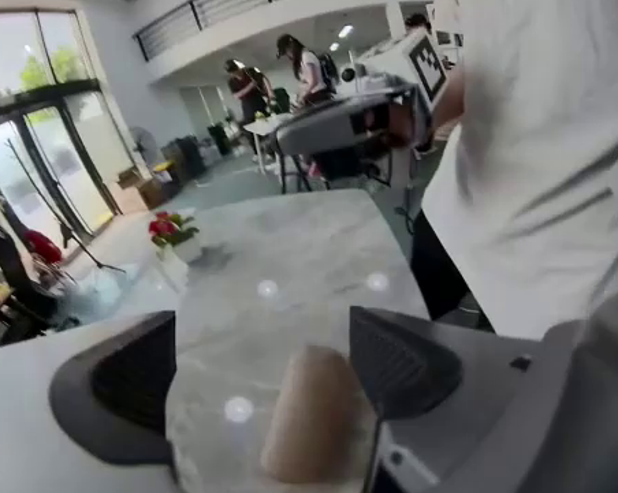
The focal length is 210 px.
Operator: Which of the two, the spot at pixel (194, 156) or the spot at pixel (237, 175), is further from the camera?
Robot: spot at pixel (194, 156)
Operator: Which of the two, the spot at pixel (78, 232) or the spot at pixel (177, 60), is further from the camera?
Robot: spot at pixel (177, 60)
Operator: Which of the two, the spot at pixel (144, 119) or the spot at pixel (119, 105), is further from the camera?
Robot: spot at pixel (144, 119)
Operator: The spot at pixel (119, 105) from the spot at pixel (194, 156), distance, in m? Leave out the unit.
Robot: 2.01
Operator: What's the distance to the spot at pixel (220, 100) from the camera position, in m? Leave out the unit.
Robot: 4.49
